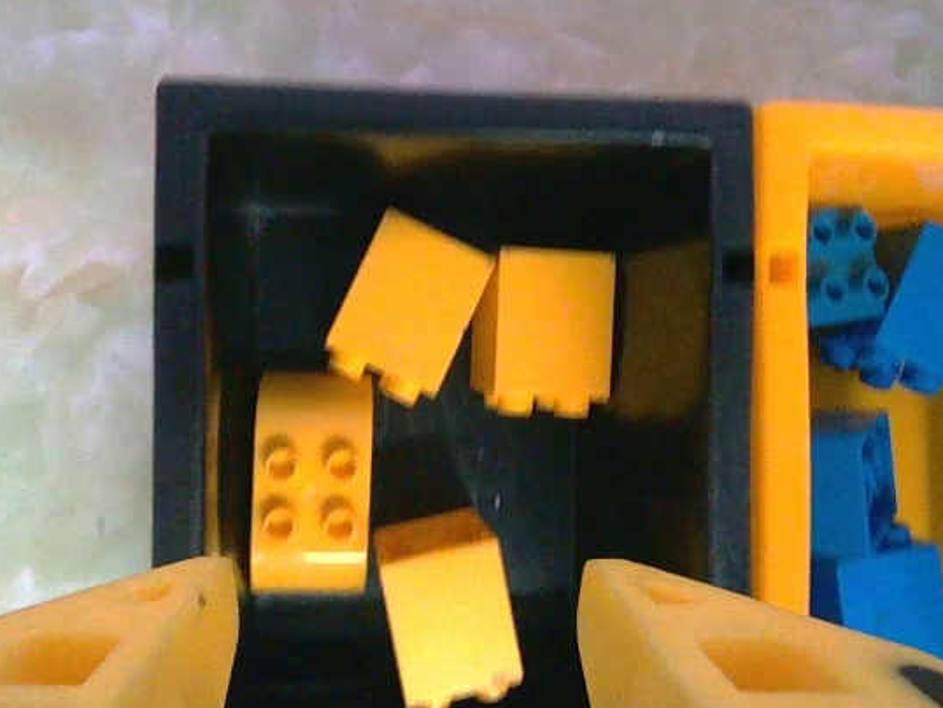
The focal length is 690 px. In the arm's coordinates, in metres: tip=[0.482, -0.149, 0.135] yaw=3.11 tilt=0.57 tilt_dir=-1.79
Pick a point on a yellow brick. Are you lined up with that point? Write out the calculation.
Yellow brick: at (444, 615)
Going straight down, the gripper lands at: (367, 460)
Error right in the picture ~ 0.020 m
Error up in the picture ~ -0.039 m
Picture right, in the arm's axes = (cos(yaw), sin(yaw)) = (cos(3.11), sin(3.11)) = (-1.000, 0.032)
Picture up, in the arm's axes = (-sin(yaw), cos(yaw)) = (-0.032, -1.000)
Move = error right * picture right + error up * picture up = 0.020 * (-1.000, 0.032) + (-0.039) * (-0.032, -1.000) = (-0.019, 0.040) m
New position = tip + move = (0.482, -0.149) + (-0.019, 0.040) = (0.463, -0.109) m
Distance to move = sqrt((-0.019)**2 + 0.040**2) = 0.044 m
Lined up (within 0.02 m)? 0.044 >= 0.02, so no
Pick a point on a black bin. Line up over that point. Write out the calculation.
Black bin: at (179, 318)
Going straight down, the gripper lands at: (367, 460)
Error right in the picture ~ -0.039 m
Error up in the picture ~ 0.034 m
Picture right, in the arm's axes = (cos(yaw), sin(yaw)) = (cos(3.11), sin(3.11)) = (-1.000, 0.032)
Picture up, in the arm's axes = (-sin(yaw), cos(yaw)) = (-0.032, -1.000)
Move = error right * picture right + error up * picture up = -0.039 * (-1.000, 0.032) + 0.034 * (-0.032, -1.000) = (0.038, -0.035) m
New position = tip + move = (0.482, -0.149) + (0.038, -0.035) = (0.520, -0.184) m
Distance to move = sqrt(0.038**2 + (-0.035)**2) = 0.052 m
Lined up before moving (within 0.02 m)? 0.052 >= 0.02, so no
